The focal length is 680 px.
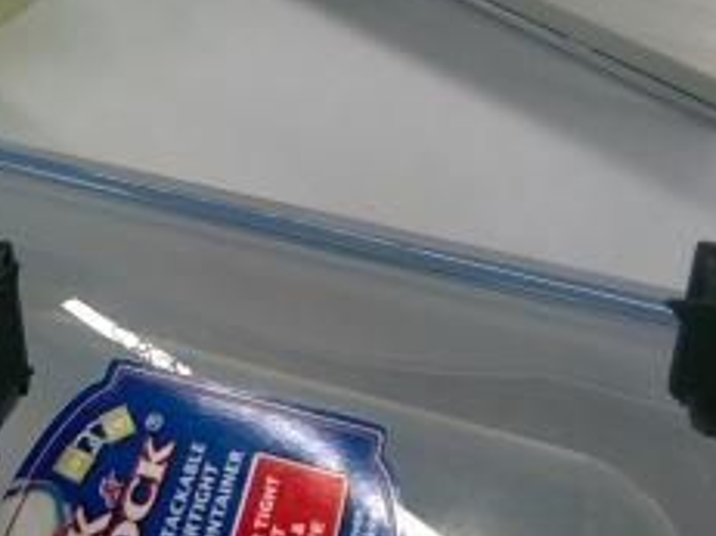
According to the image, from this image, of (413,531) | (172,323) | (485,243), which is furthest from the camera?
(485,243)

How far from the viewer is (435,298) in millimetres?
197

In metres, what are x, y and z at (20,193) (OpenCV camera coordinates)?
(-0.107, -0.023, 0.203)

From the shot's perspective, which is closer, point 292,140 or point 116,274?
point 116,274

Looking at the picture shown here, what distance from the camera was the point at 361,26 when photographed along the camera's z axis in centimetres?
25.8

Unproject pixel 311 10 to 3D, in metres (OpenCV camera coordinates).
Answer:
(-0.019, -0.102, 0.261)

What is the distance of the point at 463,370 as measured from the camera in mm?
187

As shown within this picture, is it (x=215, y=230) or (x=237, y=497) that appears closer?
(x=237, y=497)

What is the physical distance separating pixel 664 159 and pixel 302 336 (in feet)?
0.451

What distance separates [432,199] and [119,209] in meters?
0.098

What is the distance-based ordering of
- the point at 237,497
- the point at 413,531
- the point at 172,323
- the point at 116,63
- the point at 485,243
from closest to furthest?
the point at 237,497
the point at 413,531
the point at 172,323
the point at 485,243
the point at 116,63

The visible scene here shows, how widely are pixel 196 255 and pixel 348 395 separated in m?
0.061

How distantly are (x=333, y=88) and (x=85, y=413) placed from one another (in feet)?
0.562

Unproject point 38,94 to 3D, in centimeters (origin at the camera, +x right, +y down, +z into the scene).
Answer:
(-11.3, -6.2, 22.6)

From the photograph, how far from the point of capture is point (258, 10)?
0.850ft

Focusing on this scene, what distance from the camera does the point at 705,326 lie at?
9.0 cm

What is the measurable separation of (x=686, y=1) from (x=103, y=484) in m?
0.262

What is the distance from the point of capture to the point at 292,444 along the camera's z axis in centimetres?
9.5

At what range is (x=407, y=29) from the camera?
0.259 metres

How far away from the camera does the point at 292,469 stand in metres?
0.093

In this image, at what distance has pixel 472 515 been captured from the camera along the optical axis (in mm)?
167

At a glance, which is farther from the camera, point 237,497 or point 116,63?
point 116,63

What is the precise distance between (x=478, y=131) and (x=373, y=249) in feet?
0.204
